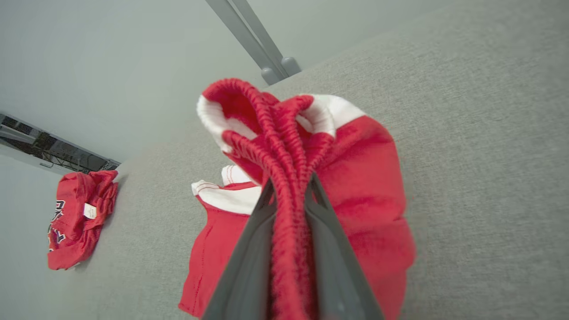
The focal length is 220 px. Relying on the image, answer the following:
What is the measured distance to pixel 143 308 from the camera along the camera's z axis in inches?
10.57

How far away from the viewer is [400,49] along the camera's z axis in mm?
251

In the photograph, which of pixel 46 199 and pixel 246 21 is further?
pixel 46 199

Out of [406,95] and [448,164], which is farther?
[406,95]

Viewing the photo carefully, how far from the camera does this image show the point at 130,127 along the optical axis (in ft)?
2.850

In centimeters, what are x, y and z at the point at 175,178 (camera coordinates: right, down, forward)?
(-18.0, 3.2, 36.3)

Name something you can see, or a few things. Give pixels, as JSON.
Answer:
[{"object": "gathered waistband", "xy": [267, 120]}]

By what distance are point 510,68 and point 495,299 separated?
0.599 feet

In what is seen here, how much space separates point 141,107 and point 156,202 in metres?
0.576

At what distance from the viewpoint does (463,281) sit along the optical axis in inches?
5.27

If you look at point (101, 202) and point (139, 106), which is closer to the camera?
point (101, 202)

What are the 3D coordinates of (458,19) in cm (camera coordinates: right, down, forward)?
(19.1, -15.3, 23.0)

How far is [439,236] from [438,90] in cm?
13.3

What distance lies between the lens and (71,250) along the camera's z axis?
408 mm

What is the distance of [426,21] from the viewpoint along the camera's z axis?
0.256 meters

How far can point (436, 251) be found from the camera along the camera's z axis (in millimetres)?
148

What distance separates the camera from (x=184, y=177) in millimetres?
349

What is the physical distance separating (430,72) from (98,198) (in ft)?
1.957
